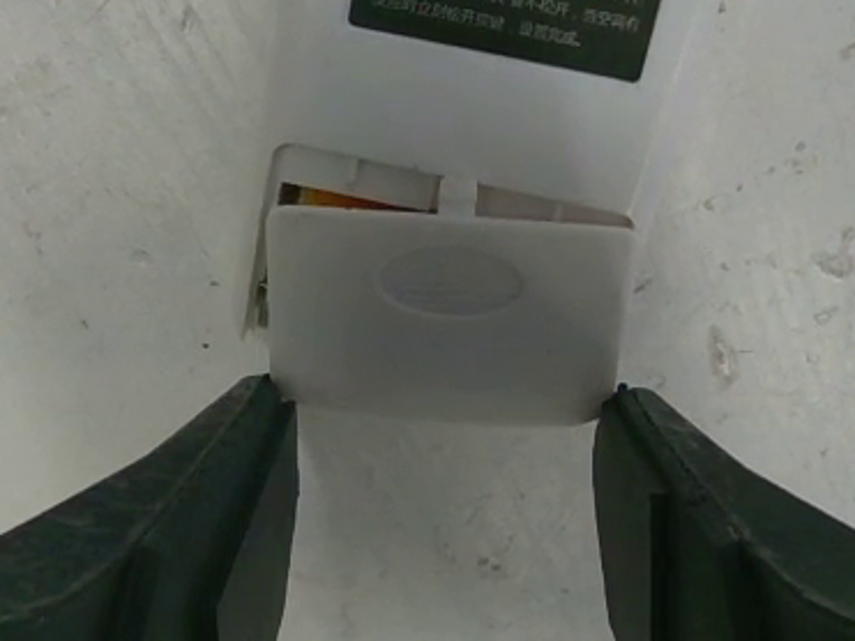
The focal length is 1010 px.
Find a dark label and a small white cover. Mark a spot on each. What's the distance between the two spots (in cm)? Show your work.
Dark label: at (512, 8), depth ~ 12.2 cm
Small white cover: at (450, 303), depth ~ 13.6 cm
Difference in the image plane ~ 3.7 cm
Depth difference = 13.6 - 12.2 = 1.4 cm
Total distance = sqrt(difference in the image plane**2 + depth difference**2) = sqrt(3.7**2 + 1.4**2) = 4.0 cm
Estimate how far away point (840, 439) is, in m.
0.168
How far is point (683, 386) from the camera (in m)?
0.163
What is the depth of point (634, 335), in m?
0.159
